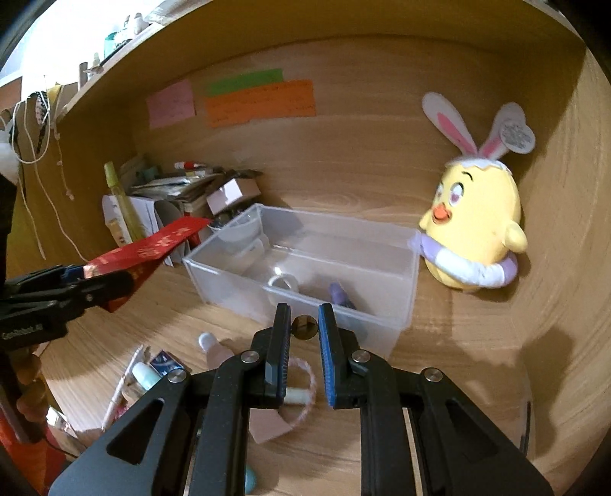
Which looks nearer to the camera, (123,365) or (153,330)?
(123,365)

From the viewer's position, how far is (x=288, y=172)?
0.403m

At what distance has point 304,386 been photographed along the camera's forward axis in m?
0.206

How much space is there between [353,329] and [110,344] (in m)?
0.337

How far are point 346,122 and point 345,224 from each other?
165 millimetres

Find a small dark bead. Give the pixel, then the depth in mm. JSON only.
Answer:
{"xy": [304, 328], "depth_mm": 119}

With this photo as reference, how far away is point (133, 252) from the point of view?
0.162 metres

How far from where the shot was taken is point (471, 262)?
0.206 m

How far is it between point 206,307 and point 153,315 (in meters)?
0.090

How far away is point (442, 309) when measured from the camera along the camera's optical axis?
0.853 feet

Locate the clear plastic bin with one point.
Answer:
[397, 301]

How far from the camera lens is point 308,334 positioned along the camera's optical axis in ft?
0.393

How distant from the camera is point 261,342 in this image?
9.0cm

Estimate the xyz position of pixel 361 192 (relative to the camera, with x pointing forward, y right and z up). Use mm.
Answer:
(386, 102, 104)

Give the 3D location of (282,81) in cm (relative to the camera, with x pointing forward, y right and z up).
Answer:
(30.8, -3.0, 27.9)

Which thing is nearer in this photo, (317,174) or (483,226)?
(483,226)

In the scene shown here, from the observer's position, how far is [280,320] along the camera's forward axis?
101mm

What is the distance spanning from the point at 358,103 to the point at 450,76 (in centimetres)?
16.0

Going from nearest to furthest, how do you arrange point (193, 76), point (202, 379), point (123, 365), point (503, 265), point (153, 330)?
1. point (202, 379)
2. point (503, 265)
3. point (123, 365)
4. point (153, 330)
5. point (193, 76)
